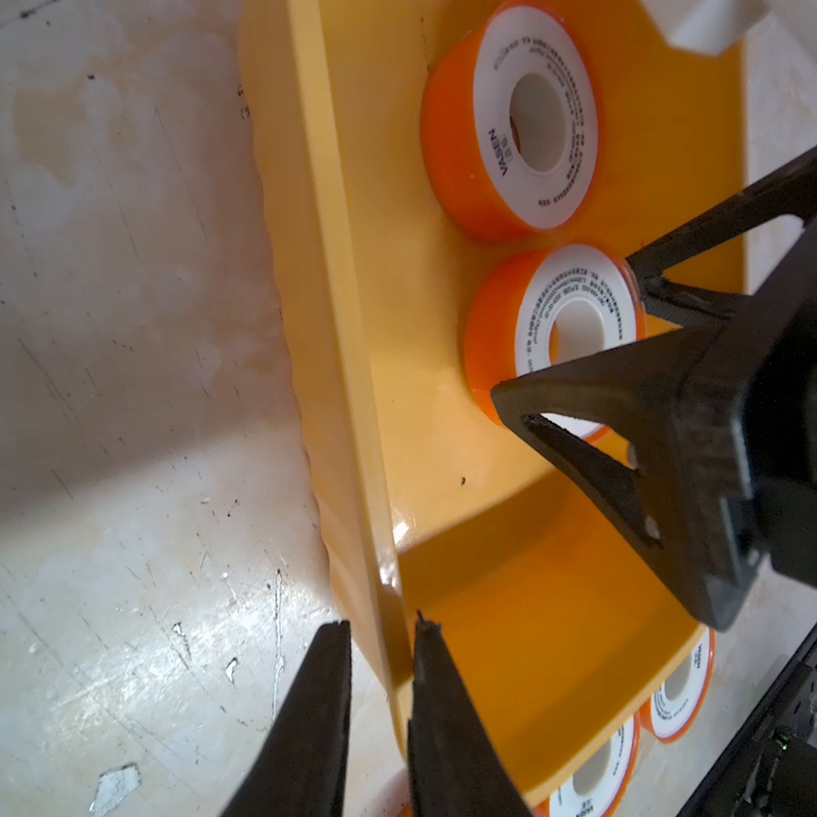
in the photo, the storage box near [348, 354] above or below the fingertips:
above
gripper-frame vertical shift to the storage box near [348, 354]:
up: 57 millimeters
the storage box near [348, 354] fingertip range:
59 millimeters
